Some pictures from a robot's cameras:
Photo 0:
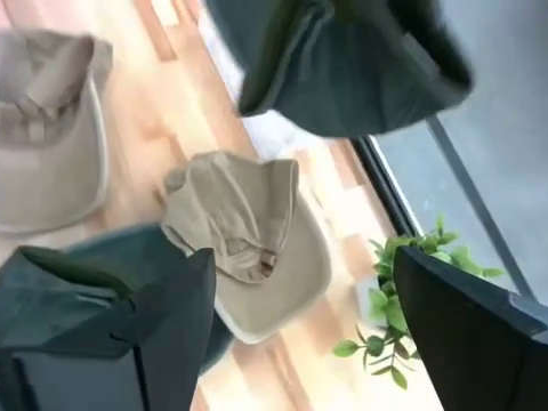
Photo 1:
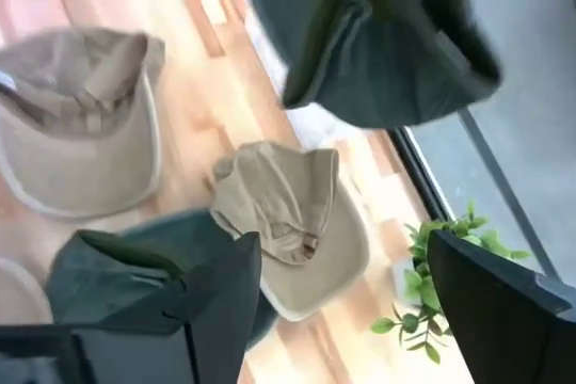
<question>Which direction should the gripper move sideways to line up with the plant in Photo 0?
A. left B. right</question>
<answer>B. right</answer>
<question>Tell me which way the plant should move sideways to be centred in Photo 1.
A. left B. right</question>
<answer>A. left</answer>
